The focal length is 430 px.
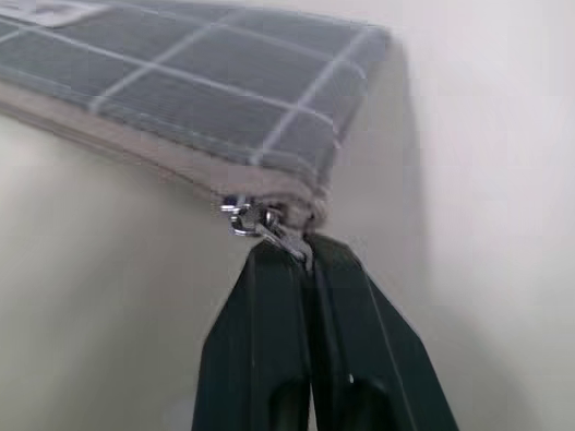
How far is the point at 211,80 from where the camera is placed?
0.112 metres

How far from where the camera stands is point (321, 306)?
69 mm

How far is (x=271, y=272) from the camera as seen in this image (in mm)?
72

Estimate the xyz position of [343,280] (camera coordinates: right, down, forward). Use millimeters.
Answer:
(9, 11, 72)

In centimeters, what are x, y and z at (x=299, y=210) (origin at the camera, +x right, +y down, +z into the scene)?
(0.2, -0.1, 8.6)

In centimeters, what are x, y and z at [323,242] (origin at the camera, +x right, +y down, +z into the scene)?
(0.7, 0.5, 8.1)

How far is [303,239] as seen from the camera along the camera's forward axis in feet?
0.273

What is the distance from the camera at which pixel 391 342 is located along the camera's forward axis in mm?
64

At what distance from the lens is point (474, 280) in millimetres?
126

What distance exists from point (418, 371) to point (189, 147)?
60 millimetres

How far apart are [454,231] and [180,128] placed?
89mm

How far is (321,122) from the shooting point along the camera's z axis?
0.104 m

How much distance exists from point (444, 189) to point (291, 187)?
7.6cm

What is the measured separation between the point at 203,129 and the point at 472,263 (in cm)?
8.7

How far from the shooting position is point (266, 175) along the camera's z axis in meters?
0.087

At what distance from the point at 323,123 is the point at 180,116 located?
0.110 ft

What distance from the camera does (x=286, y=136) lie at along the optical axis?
0.309ft
